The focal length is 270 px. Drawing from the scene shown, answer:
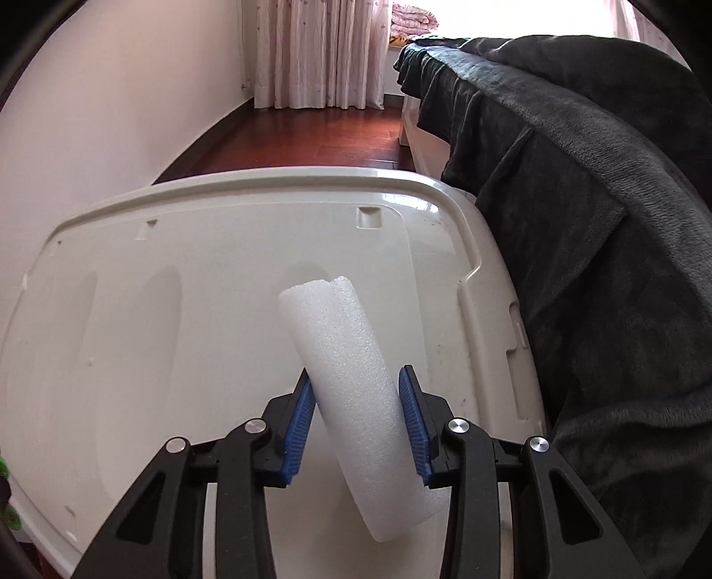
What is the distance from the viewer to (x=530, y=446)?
6.2cm

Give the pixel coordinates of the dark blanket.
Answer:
[601,223]

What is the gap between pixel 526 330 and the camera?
167 millimetres

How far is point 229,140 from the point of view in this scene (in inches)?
44.34

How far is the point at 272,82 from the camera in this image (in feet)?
3.905

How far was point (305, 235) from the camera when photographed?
208 mm

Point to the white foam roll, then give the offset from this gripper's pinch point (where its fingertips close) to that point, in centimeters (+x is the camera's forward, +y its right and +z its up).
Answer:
[352,383], offset (-2.3, -0.4, 0.7)

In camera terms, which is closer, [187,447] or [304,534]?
[187,447]

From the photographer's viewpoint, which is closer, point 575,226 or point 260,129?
point 575,226

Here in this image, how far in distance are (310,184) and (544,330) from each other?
237 mm

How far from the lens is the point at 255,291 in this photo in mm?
179

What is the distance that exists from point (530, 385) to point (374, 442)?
111mm

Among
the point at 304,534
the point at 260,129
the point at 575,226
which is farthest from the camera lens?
the point at 260,129

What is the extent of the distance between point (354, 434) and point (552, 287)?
14.6 cm

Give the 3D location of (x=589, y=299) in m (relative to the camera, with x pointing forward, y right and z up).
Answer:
(0.115, 0.131, 0.006)

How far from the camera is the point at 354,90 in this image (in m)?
1.265

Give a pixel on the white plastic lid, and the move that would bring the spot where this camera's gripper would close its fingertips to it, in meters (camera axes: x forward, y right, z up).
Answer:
(156, 312), offset (0.035, -0.153, 0.034)

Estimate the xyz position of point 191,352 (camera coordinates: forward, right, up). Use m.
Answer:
(0.152, -0.109, -0.028)

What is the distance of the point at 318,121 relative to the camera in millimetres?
1236

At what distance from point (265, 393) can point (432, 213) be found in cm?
20.0
